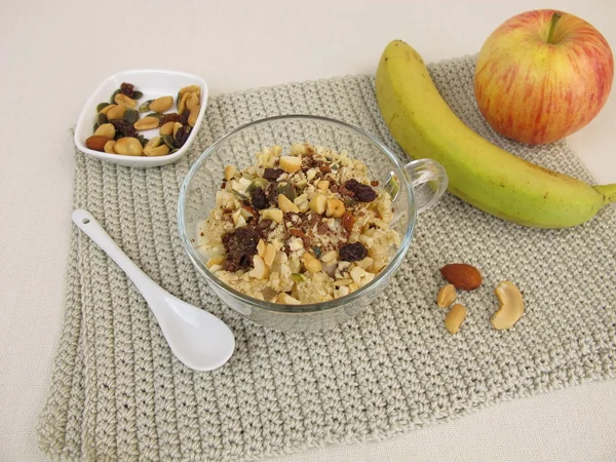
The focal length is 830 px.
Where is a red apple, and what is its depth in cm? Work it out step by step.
Position in the image: (543, 76)
Endpoints: (482, 111), (605, 40)
Span in pixels = √((605 − 482)² + (111 − 40)²) = 142 px
Physical span ≈ 7.6 cm
Depth = focal length × physical span ÷ span in pixels = 830 × 7.6 ÷ 142 = 44.4 cm
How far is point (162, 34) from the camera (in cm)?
55.4
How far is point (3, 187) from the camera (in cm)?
46.6
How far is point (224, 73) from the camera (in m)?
0.531
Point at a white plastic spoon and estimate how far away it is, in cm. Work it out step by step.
Position in the image: (167, 308)
Endpoints: (73, 212), (223, 363)
Span in pixels = √((223 − 73)² + (363 − 212)²) = 213 px
Physical span ≈ 10.2 cm
Depth = focal length × physical span ÷ span in pixels = 830 × 10.2 ÷ 213 = 39.7 cm
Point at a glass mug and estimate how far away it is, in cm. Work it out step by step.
Position in the image: (317, 133)
Endpoints: (178, 222), (445, 189)
Span in pixels = √((445 − 178)² + (222 − 189)²) = 269 px
Physical span ≈ 13.3 cm
Depth = focal length × physical span ÷ span in pixels = 830 × 13.3 ÷ 269 = 41.0 cm
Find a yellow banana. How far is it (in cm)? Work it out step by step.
Position in the image: (476, 153)
Endpoints: (376, 79), (579, 223)
Span in pixels = √((579 − 376)² + (223 − 79)²) = 249 px
Physical span ≈ 12.9 cm
Depth = focal length × physical span ÷ span in pixels = 830 × 12.9 ÷ 249 = 43.0 cm
